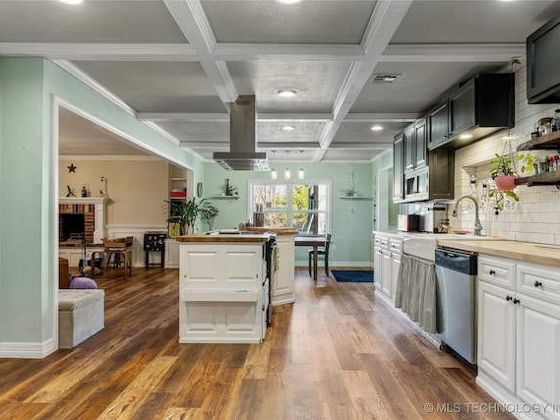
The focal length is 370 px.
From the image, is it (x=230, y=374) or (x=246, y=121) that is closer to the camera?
(x=230, y=374)

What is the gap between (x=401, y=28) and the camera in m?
2.58

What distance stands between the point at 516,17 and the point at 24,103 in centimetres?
374

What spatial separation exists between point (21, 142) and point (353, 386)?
10.4ft

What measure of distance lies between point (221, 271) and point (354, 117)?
262 cm

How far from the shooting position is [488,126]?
10.1 feet

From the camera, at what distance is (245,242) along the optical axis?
338 centimetres

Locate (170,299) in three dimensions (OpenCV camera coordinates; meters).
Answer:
(-1.50, 1.24, 5.10)

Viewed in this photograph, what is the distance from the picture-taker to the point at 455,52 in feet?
9.31

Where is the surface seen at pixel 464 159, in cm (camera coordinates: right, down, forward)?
(205, -56, 403)

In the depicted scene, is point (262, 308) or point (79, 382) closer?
point (79, 382)

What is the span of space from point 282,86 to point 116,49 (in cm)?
157

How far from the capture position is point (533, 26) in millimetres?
2527

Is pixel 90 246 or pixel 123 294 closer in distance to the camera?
pixel 123 294

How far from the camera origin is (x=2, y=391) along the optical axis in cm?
242

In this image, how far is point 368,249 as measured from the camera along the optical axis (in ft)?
28.1

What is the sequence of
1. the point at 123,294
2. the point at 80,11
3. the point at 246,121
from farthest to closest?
1. the point at 123,294
2. the point at 246,121
3. the point at 80,11

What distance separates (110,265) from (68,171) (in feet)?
7.57

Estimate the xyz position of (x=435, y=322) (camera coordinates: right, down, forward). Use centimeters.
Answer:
(134, 96, 311)

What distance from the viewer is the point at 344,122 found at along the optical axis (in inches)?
194

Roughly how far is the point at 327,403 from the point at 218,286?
4.94 feet

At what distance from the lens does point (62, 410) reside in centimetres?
218

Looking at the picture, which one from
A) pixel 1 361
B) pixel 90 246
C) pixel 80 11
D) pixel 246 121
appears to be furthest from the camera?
pixel 90 246
